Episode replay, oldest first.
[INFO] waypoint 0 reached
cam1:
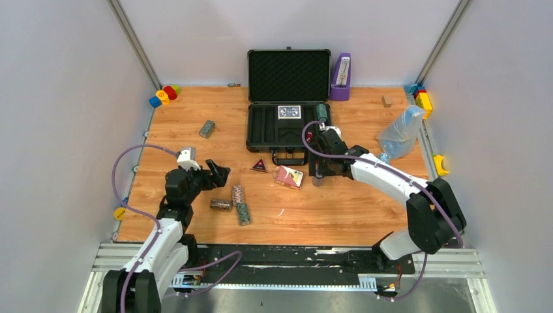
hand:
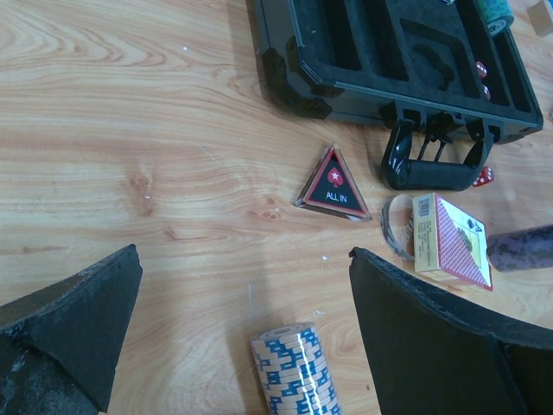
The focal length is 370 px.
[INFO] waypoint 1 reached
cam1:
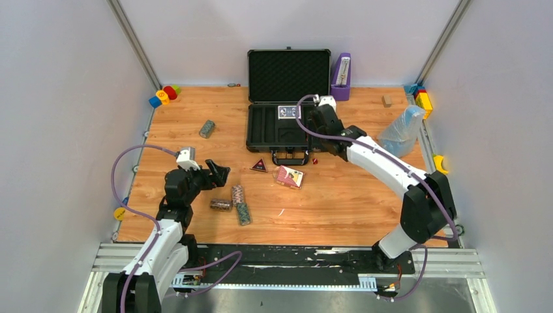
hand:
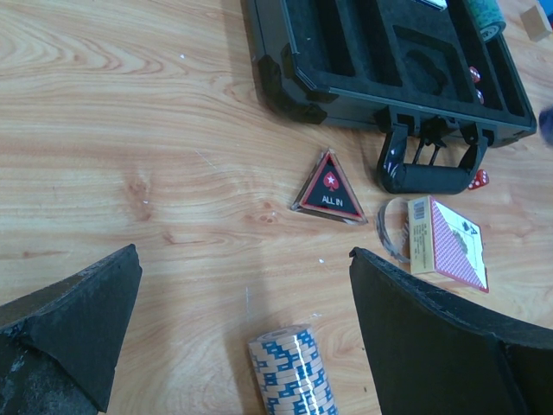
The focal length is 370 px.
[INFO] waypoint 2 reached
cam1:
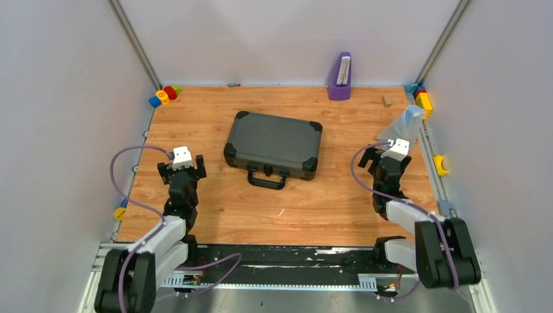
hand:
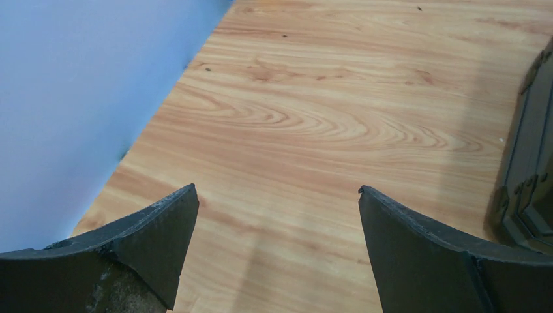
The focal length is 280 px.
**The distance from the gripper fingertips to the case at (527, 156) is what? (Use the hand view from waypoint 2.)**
About 18.2 centimetres.

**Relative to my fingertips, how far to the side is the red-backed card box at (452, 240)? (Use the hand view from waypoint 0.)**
About 16.8 centimetres right, I think.

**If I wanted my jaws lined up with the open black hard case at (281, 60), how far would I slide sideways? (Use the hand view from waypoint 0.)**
Roughly 2.4 centimetres right.

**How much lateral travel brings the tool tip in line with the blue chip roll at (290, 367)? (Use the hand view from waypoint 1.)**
2.4 centimetres right to line up with the blue chip roll at (290, 367).

